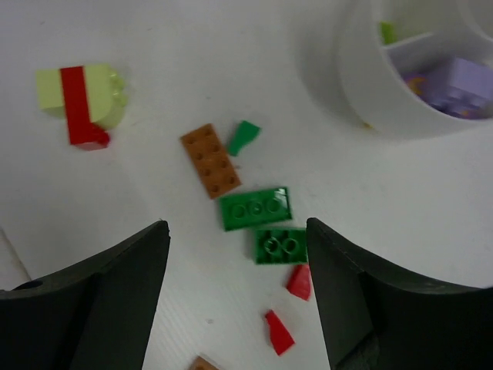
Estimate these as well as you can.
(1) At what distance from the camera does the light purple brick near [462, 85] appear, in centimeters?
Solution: 19.0 cm
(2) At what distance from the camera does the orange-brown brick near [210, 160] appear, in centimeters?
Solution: 27.4 cm
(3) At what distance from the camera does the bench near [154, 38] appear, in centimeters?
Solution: 28.4 cm
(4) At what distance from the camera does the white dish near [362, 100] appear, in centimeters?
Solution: 25.2 cm
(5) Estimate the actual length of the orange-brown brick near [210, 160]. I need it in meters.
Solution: 0.064 m
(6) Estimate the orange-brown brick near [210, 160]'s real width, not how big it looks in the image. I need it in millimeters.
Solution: 32 mm
